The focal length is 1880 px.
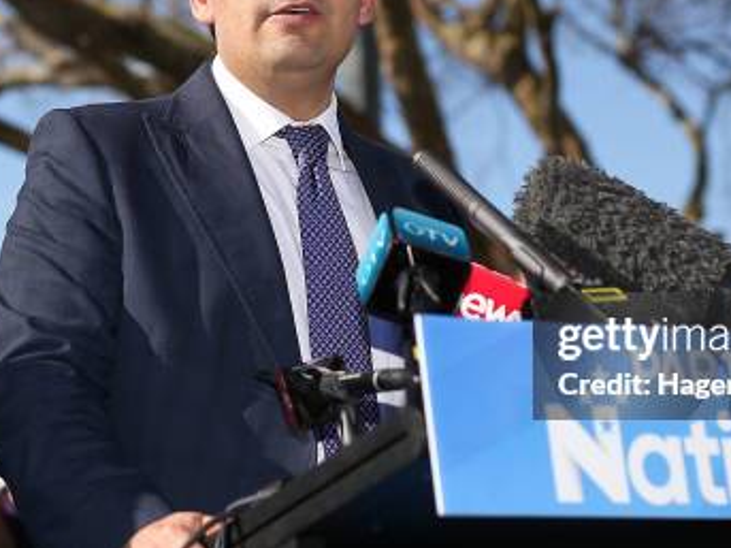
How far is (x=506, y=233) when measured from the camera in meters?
2.46

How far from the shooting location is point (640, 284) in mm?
2483

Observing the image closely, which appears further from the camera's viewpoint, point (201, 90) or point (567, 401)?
point (201, 90)

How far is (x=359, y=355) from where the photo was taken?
2992mm

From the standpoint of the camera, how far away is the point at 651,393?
2203mm

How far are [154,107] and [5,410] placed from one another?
0.71 m

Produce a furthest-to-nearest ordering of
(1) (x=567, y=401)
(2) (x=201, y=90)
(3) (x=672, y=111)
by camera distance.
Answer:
(3) (x=672, y=111) > (2) (x=201, y=90) > (1) (x=567, y=401)

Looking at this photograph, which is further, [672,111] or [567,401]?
[672,111]

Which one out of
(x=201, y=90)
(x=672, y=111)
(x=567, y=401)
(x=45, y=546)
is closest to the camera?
(x=567, y=401)

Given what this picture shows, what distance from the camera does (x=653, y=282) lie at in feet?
8.10

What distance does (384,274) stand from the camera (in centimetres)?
236

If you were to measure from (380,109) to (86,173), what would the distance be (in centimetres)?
661

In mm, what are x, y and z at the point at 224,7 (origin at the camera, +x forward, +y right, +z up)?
(3242, -243, 460)

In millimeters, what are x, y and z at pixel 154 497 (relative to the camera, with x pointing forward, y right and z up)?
(2535, -282, -299)

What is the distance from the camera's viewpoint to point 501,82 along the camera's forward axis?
1134 centimetres

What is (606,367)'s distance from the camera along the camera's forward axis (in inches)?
86.2

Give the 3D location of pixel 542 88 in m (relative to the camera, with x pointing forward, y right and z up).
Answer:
(11.12, 1.05, 1.10)

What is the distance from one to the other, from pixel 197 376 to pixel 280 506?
56 cm

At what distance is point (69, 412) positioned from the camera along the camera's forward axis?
2.66 metres

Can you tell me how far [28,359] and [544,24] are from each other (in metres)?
8.70

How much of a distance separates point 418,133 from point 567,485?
7.87 m

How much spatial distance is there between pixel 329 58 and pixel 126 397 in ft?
2.49

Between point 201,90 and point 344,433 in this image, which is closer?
point 344,433
